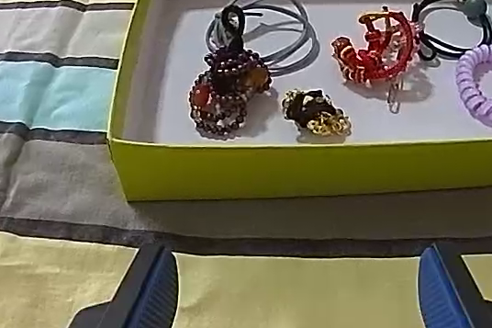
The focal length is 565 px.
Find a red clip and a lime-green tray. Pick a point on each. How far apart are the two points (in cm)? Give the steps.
Red clip: pixel (375, 42), depth ≈ 26.7 cm
Lime-green tray: pixel (401, 168), depth ≈ 21.0 cm
Gap in the image plane ≈ 5.4 cm
Depth gap = 26.7 − 21.0 = 5.7 cm
Total distance = √(gap in the image plane² + depth gap²) = √(5.4² + 5.7²) = 7.9 cm
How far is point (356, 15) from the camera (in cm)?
30.5
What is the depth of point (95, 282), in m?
0.188
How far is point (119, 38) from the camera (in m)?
0.290
